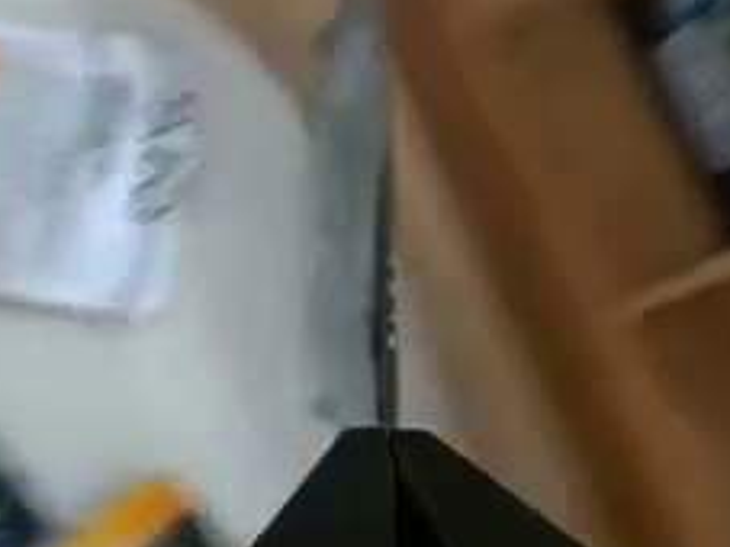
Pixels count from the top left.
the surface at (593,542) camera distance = 0.241 m
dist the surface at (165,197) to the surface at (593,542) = 0.128 m
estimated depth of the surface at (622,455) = 0.219 m
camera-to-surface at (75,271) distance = 0.240 m
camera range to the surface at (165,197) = 0.247 m
